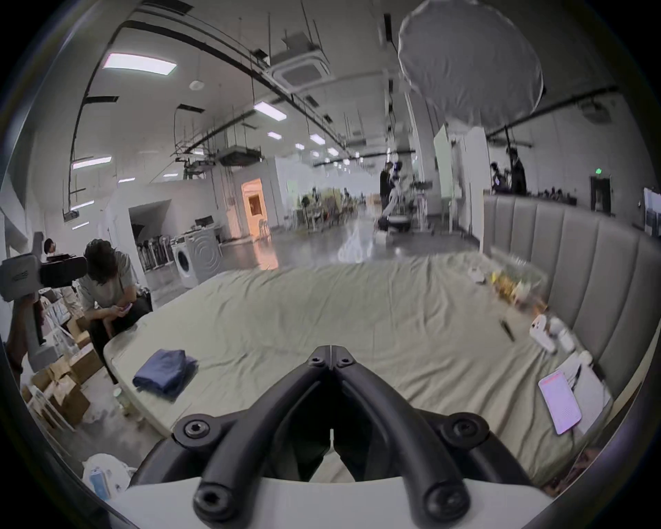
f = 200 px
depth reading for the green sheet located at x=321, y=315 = 0.7 m
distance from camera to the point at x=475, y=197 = 2.5 m
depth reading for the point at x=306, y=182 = 7.5 m
